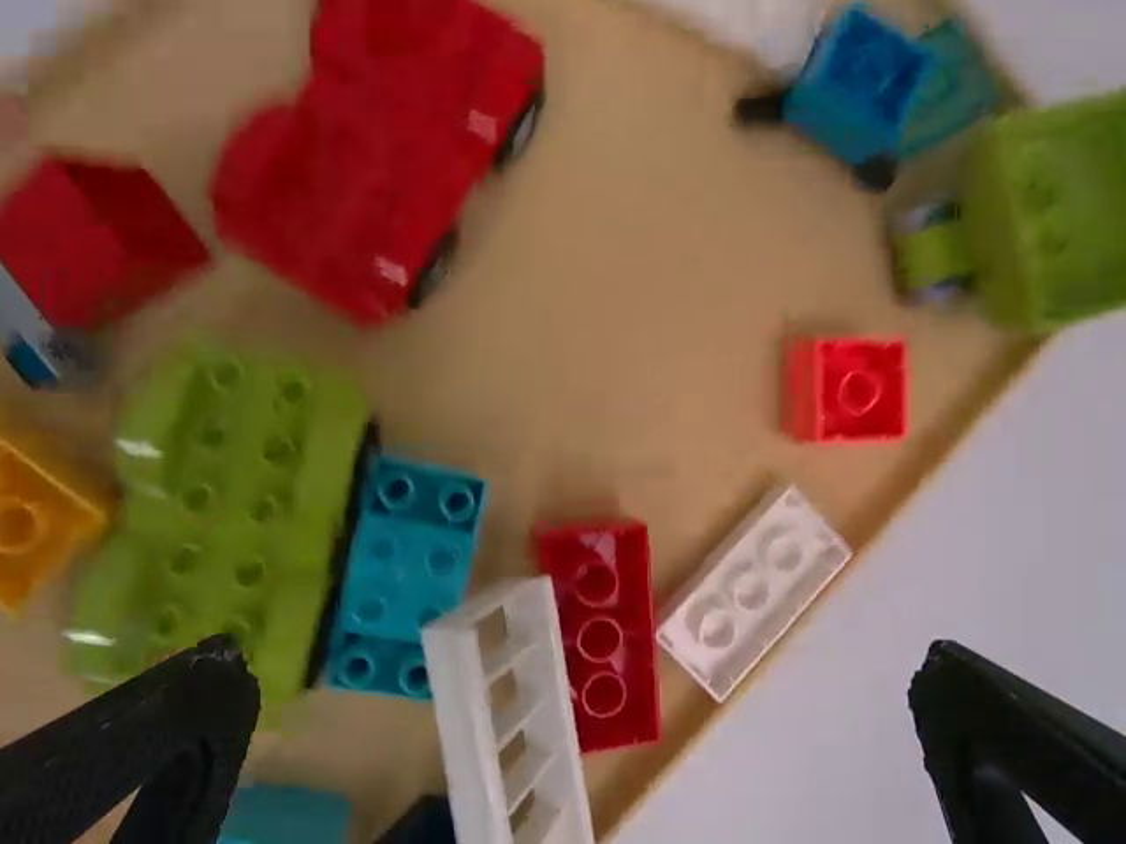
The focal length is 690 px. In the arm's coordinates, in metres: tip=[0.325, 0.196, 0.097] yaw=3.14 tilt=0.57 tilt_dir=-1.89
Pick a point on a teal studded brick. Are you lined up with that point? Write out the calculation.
Teal studded brick: pixel (403, 570)
Going straight down, the gripper lands at: (516, 586)
Error right in the picture ≈ -0.030 m
Error up in the picture ≈ 0.004 m
Picture right, in the arm's axes = (cos(yaw), sin(yaw)) = (cos(3.14), sin(3.14)) = (-1.000, 0.002)
Picture up, in the arm's axes = (-sin(yaw), cos(yaw)) = (-0.002, -1.000)
Move = error right * picture right + error up * picture up = -0.030 * (-1.000, 0.002) + 0.004 * (-0.002, -1.000) = (0.030, -0.004) m
Target = tip + move = (0.325, 0.196) + (0.030, -0.004) = (0.355, 0.192) m
Length of the move = sqrt(0.030^2 + (-0.004)^2) = 0.030 m
Lined up (within 0.02 m)? 0.030 >= 0.02, so no
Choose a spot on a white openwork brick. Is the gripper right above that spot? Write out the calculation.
White openwork brick: pixel (516, 713)
Going straight down, the gripper lands at: (516, 586)
Error right in the picture ≈ -0.001 m
Error up in the picture ≈ -0.032 m
Picture right, in the arm's axes = (cos(yaw), sin(yaw)) = (cos(3.14), sin(3.14)) = (-1.000, 0.002)
Picture up, in the arm's axes = (-sin(yaw), cos(yaw)) = (-0.002, -1.000)
Move = error right * picture right + error up * picture up = -0.001 * (-1.000, 0.002) + (-0.032) * (-0.002, -1.000) = (0.001, 0.032) m
Target = tip + move = (0.325, 0.196) + (0.001, 0.032) = (0.326, 0.228) m
Length of the move = sqrt(0.001^2 + 0.032^2) = 0.032 m
Lined up (within 0.02 m)? 0.032 >= 0.02, so no
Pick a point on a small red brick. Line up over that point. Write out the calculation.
Small red brick: pixel (847, 389)
Going straight down, the gripper lands at: (516, 586)
Error right in the picture ≈ 0.106 m
Error up in the picture ≈ 0.056 m
Picture right, in the arm's axes = (cos(yaw), sin(yaw)) = (cos(3.14), sin(3.14)) = (-1.000, 0.002)
Picture up, in the arm's axes = (-sin(yaw), cos(yaw)) = (-0.002, -1.000)
Move = error right * picture right + error up * picture up = 0.106 * (-1.000, 0.002) + 0.056 * (-0.002, -1.000) = (-0.106, -0.056) m
Target = tip + move = (0.325, 0.196) + (-0.106, -0.056) = (0.219, 0.140) m
Length of the move = sqrt((-0.106)^2 + (-0.056)^2) = 0.120 m
Lined up before moving (within 0.02 m)? 0.120 >= 0.02, so no
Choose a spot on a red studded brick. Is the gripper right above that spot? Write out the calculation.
Red studded brick: pixel (600, 635)
Going straight down, the gripper lands at: (516, 586)
Error right in the picture ≈ 0.026 m
Error up in the picture ≈ -0.017 m
Picture right, in the arm's axes = (cos(yaw), sin(yaw)) = (cos(3.14), sin(3.14)) = (-1.000, 0.002)
Picture up, in the arm's axes = (-sin(yaw), cos(yaw)) = (-0.002, -1.000)
Move = error right * picture right + error up * picture up = 0.026 * (-1.000, 0.002) + (-0.017) * (-0.002, -1.000) = (-0.026, 0.017) m
Target = tip + move = (0.325, 0.196) + (-0.026, 0.017) = (0.299, 0.213) m
Length of the move = sqrt((-0.026)^2 + 0.017^2) = 0.031 m
Lined up (within 0.02 m)? 0.031 >= 0.02, so no
